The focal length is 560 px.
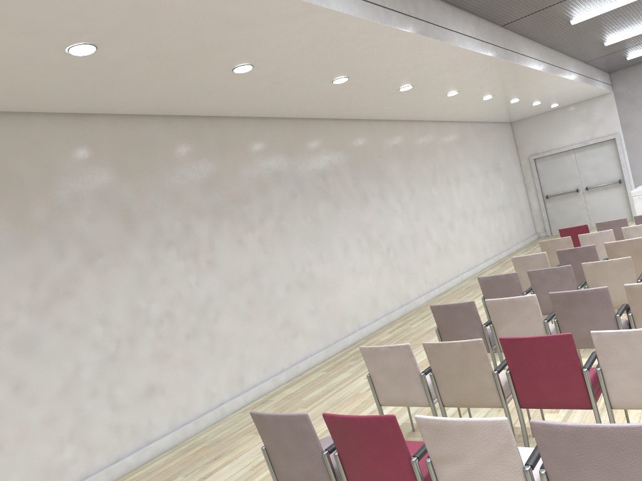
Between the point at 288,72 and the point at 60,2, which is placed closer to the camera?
the point at 60,2

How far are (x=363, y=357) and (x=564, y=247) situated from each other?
493 cm

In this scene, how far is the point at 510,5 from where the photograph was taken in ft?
22.9

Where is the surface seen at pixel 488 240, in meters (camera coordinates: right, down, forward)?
(4.07, -0.02, 13.49)

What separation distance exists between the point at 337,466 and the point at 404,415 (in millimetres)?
2016

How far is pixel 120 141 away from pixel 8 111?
1120 millimetres

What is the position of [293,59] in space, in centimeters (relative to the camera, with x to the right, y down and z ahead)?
(-27, -178, 545)

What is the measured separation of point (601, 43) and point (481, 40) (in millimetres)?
5005

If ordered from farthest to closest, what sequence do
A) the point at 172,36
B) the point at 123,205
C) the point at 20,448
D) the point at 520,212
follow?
1. the point at 520,212
2. the point at 123,205
3. the point at 20,448
4. the point at 172,36

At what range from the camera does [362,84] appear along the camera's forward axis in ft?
23.5

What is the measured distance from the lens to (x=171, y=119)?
21.3ft

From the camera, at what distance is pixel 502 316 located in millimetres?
4832

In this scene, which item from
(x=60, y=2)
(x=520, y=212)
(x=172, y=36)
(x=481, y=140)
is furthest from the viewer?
(x=520, y=212)

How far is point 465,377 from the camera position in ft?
12.5

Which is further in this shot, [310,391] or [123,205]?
[310,391]

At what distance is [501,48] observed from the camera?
25.2ft

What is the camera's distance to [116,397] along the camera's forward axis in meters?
5.37

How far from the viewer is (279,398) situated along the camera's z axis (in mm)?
6524

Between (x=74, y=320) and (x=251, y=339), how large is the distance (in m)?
2.28

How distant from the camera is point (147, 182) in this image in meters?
6.07

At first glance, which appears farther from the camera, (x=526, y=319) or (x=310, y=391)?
(x=310, y=391)

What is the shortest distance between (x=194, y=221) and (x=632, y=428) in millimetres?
5255

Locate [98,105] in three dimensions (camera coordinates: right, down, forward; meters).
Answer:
(-2.17, -1.32, 5.41)
